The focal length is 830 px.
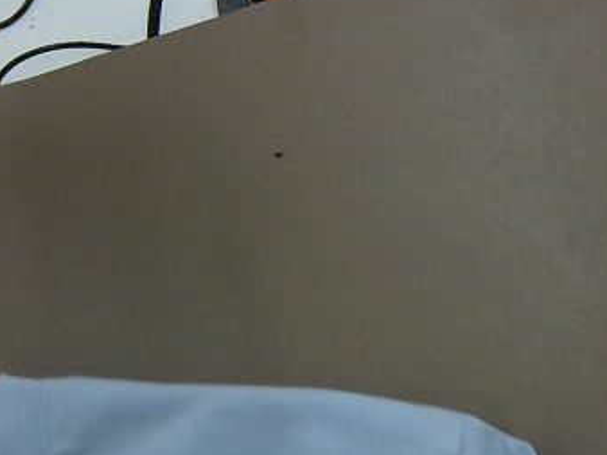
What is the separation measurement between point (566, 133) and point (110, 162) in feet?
0.594

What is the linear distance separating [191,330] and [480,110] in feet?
0.448

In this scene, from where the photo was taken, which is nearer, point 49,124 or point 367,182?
point 367,182

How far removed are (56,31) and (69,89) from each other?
0.185 m

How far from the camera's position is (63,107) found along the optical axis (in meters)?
0.365

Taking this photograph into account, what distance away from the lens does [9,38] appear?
1.781 feet

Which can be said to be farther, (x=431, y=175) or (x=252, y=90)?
(x=252, y=90)

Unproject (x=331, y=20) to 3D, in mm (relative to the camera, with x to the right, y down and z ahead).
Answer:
(12, -88, 355)

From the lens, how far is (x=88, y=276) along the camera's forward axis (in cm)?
32.5

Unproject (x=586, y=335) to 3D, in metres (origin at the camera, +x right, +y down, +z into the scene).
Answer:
(0.094, 0.036, 0.268)

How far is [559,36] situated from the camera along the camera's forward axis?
325 mm

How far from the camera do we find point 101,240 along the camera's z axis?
0.331 metres

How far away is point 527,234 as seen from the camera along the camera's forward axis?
0.290 meters

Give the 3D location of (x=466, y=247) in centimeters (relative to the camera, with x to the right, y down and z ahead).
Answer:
(5.8, 0.7, 29.3)

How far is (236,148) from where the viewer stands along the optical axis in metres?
0.336

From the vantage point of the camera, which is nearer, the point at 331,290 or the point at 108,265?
the point at 331,290

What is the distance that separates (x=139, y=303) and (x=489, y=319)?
12.8 cm

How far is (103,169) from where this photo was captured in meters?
0.346

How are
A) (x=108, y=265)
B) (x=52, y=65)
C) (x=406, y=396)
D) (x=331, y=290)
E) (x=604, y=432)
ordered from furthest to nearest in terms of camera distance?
(x=52, y=65)
(x=108, y=265)
(x=331, y=290)
(x=406, y=396)
(x=604, y=432)

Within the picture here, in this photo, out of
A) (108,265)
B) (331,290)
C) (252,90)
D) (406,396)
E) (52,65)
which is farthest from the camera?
(52,65)

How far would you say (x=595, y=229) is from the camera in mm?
284

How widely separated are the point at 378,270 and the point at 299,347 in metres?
0.039

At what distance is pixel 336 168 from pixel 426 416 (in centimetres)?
10.4
